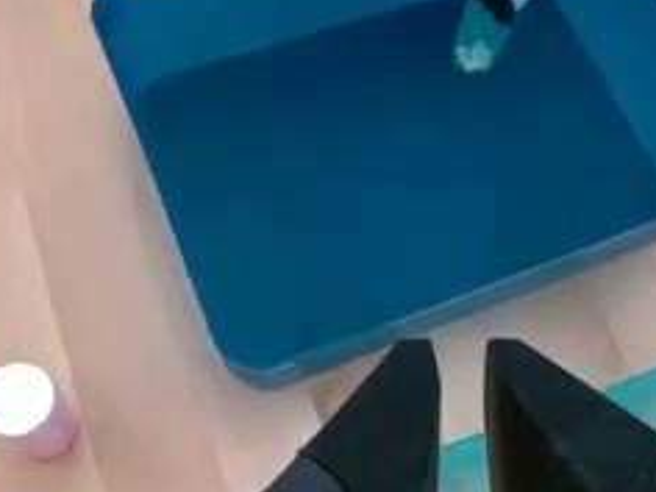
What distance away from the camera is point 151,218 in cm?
41.6

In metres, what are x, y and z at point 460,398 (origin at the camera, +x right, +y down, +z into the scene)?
(0.058, 0.067, 0.393)

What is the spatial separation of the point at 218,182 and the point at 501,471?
1.135 feet

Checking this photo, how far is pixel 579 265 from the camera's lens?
393 millimetres

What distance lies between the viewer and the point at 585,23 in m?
0.477

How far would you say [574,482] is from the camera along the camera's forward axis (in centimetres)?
7.1

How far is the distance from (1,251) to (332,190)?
0.152 metres

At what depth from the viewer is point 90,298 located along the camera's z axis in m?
0.396

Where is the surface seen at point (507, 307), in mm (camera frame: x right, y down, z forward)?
(84, 28, 416)

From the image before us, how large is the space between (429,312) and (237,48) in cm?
18.1

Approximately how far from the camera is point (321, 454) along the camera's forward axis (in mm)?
77

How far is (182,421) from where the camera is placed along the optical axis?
0.377 metres

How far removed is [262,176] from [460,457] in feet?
0.521

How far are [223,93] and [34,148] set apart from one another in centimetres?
9.3

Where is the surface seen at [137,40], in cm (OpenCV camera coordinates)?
(-8.8, -9.5, 42.1)

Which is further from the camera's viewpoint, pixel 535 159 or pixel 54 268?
pixel 535 159

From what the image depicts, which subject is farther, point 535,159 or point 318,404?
point 535,159

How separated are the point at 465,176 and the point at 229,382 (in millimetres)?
152

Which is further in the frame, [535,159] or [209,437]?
[535,159]

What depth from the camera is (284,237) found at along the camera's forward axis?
417mm

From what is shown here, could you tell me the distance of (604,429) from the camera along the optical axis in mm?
82
